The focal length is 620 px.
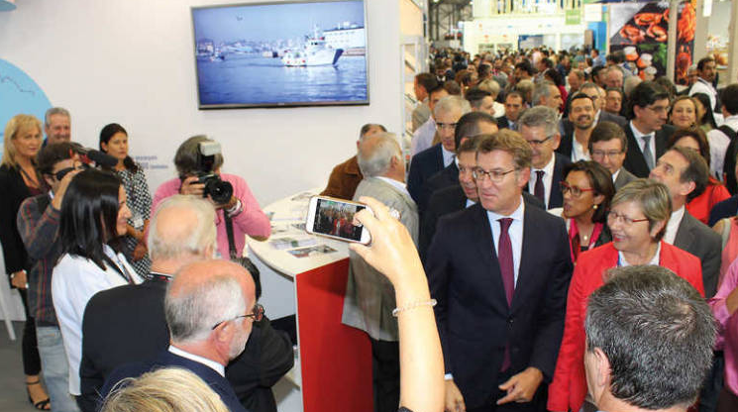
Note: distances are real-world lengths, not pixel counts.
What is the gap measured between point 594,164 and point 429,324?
7.70 feet

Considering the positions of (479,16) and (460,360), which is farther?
(479,16)

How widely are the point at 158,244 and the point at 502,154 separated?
1365mm

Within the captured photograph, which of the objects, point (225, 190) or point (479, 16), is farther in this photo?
point (479, 16)

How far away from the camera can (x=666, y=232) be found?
2726 millimetres

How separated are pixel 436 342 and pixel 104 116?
5584 millimetres

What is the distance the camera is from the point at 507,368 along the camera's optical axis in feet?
8.39

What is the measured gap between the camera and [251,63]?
5.54 meters

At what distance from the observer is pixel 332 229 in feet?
4.51

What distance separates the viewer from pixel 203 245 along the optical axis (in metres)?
2.10

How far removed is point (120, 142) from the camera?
4.65 meters

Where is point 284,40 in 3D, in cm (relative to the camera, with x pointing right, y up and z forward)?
(-74, 145, 542)

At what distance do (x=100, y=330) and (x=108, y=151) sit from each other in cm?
311

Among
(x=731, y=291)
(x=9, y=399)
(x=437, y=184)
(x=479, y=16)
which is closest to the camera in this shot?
(x=731, y=291)

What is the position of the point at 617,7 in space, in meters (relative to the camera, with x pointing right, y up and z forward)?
(3.88, 3.10, 9.91)

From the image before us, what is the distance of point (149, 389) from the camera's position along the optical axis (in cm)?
103

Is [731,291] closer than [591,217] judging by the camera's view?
Yes

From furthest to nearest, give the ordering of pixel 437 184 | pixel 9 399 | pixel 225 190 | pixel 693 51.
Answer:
pixel 693 51
pixel 9 399
pixel 437 184
pixel 225 190

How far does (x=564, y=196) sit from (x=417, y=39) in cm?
392

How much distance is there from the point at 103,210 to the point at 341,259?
1478 mm

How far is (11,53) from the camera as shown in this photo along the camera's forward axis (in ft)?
18.9

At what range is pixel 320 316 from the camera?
3.26m

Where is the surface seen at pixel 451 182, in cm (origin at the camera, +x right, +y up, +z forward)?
(46, 13, 351)
